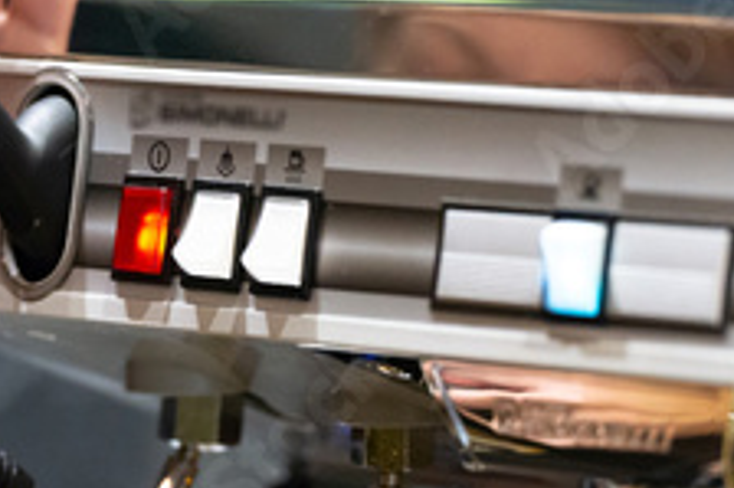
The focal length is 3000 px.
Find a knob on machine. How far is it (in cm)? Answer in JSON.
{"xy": [11, 155], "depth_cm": 103.2}
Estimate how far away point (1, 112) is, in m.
1.036
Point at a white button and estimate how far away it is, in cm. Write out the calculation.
Position in the image: (670, 273)
Edge pixels: (607, 273), (729, 276)
Apparent size = sqrt((729 - 607)**2 + (276 - 273)**2) = 122 px
True size ~ 3.8 cm
Distance from the camera = focal length * true size / apparent size = 3000 * 3.8 / 122 = 93.4 cm
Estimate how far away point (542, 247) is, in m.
0.954
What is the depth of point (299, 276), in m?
0.998
